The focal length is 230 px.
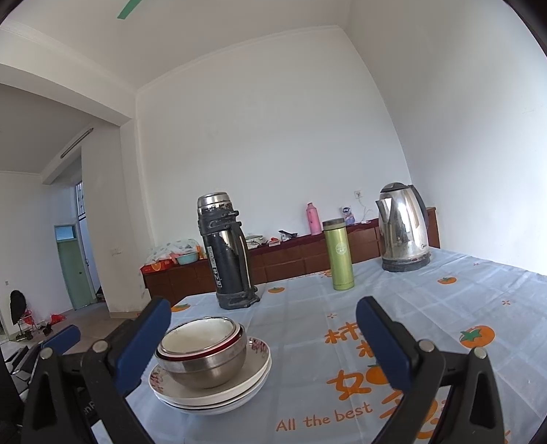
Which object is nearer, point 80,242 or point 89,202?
point 89,202

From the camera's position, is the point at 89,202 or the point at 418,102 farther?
the point at 89,202

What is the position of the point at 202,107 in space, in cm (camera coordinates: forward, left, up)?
(278.8, 99.1, 164.9)

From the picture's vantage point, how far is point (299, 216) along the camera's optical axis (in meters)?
2.656

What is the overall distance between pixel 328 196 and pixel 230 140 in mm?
1415

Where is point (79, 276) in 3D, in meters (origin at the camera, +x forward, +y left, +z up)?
(4.117, 5.087, -1.358)

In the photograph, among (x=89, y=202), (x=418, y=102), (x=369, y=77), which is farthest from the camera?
(x=89, y=202)

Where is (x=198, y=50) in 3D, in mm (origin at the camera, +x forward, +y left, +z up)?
(2607, 1117, 2712)

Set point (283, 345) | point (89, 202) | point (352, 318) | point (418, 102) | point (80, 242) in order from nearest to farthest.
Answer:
point (283, 345), point (352, 318), point (418, 102), point (89, 202), point (80, 242)

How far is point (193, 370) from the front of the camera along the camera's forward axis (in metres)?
0.198

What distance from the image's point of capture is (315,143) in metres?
2.618

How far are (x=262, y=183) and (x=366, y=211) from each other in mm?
1300

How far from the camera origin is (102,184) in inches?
118.61

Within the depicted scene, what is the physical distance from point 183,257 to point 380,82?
11.331 ft

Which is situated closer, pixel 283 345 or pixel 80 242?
pixel 283 345

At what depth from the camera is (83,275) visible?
426.2cm

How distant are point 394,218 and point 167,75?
155.95 inches

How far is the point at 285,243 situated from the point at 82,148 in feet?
14.285

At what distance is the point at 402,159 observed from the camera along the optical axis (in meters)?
2.485

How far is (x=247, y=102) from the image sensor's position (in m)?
2.708

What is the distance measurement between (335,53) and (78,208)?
22.761ft

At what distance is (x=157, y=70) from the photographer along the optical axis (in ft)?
8.826

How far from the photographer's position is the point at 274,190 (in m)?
2.690
